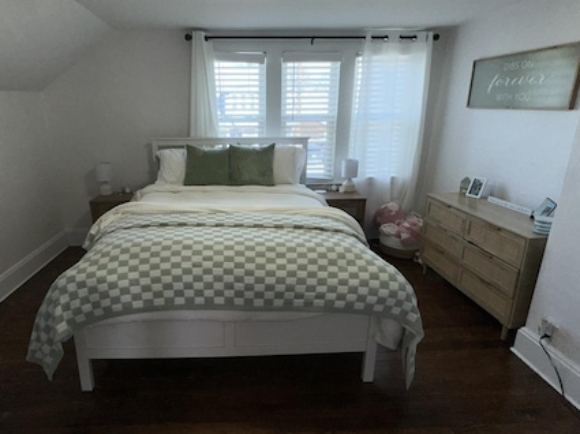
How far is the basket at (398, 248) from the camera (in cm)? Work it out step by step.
Endpoints: (378, 240), (418, 251)
Real size: about 38.0 cm
Size in pixels = sqrt((418 - 378)^2 + (251 - 240)^2) = 41 px
Focal length: about 370 px
Distance from the camera = focal length * real size / size in pixels = 370 * 38.0 / 41 = 342.9 cm
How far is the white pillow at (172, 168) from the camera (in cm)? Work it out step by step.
Endpoints: (172, 148), (172, 184)
Real size: about 31.9 cm
Size in pixels = 184 - 148 = 36 px
Distance from the camera = focal length * real size / size in pixels = 370 * 31.9 / 36 = 327.9 cm
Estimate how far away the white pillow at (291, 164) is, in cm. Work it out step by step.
Endpoints: (289, 144), (289, 184)
Real size: about 35.3 cm
Size in pixels = 184 - 144 = 40 px
Distance from the camera = focal length * real size / size in pixels = 370 * 35.3 / 40 = 326.5 cm
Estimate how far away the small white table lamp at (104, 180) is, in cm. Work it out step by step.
Endpoints: (103, 162), (104, 195)
Real size: about 30.8 cm
Size in pixels = sqrt((104 - 103)^2 + (195 - 162)^2) = 33 px
Distance from the camera = focal length * real size / size in pixels = 370 * 30.8 / 33 = 345.3 cm
